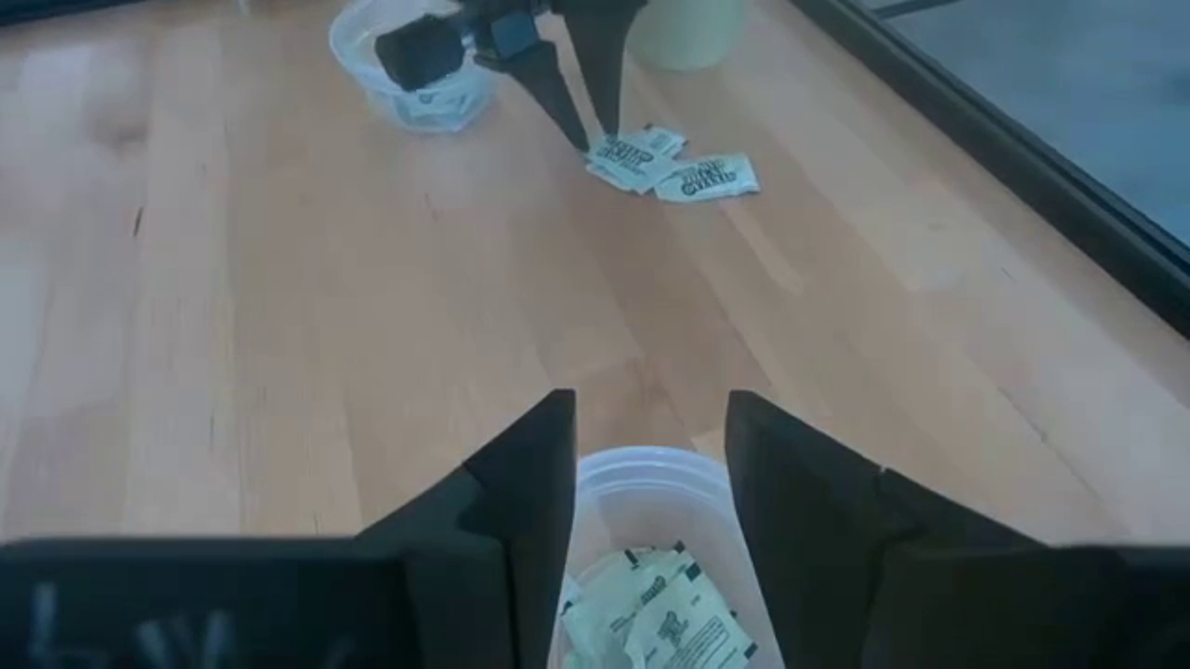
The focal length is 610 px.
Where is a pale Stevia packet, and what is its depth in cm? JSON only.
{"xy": [713, 177], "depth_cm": 35.7}
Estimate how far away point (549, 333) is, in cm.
29.7
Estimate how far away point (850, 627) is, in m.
0.066
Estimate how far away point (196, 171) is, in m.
0.375
